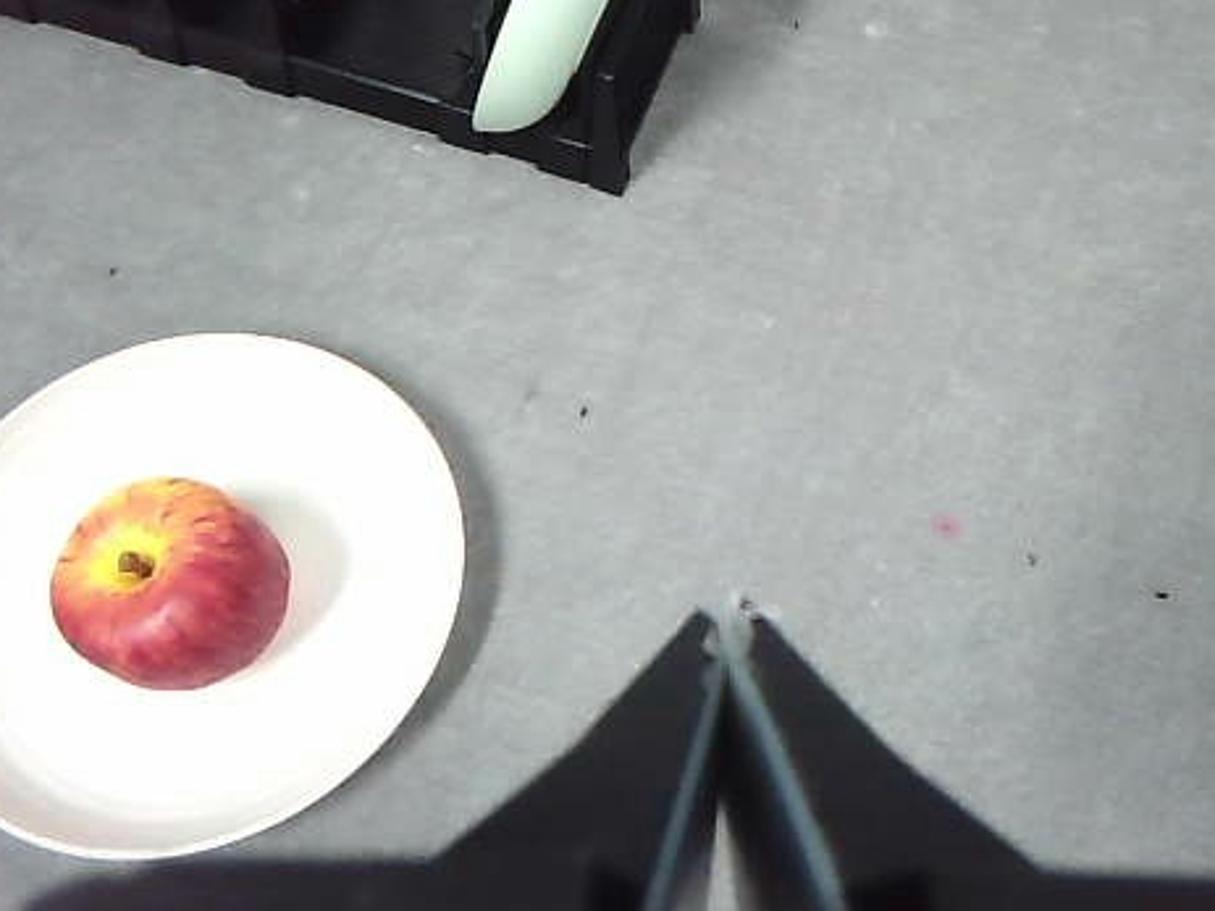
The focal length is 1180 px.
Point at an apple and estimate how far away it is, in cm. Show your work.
Pixel: (169, 589)
Endpoints: (80, 525), (263, 647)
Apparent size = sqrt((263 - 80)^2 + (647 - 525)^2) = 220 px
Real size: about 7.4 cm
Depth = focal length * real size / apparent size = 1180 * 7.4 / 220 = 39.7 cm
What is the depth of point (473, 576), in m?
0.469
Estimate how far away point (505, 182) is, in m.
0.550
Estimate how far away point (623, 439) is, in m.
0.497
